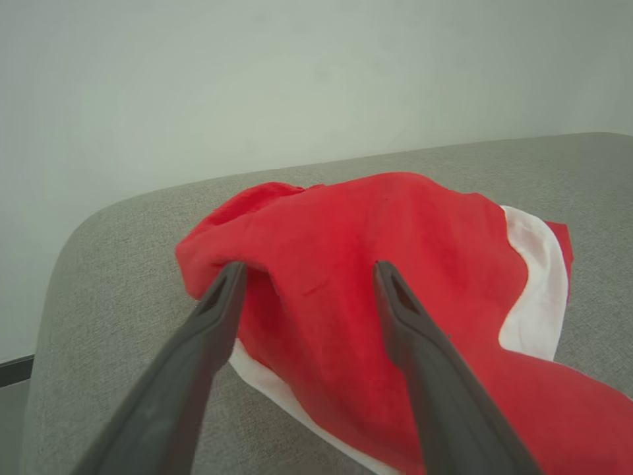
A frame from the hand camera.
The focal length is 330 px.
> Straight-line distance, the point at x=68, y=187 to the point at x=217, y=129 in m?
Around 0.19 m
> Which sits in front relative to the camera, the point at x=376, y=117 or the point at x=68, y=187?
The point at x=68, y=187
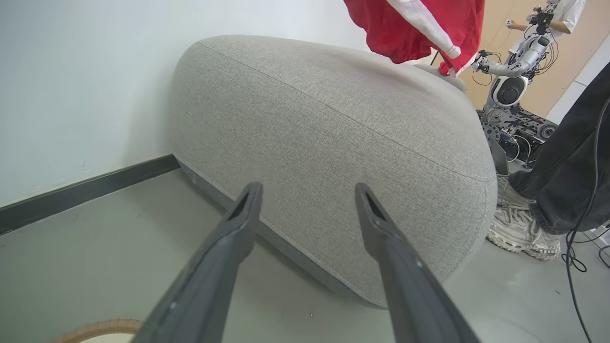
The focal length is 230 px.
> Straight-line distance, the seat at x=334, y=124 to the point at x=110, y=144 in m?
Around 0.42 m
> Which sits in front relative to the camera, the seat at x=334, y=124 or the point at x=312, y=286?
The seat at x=334, y=124
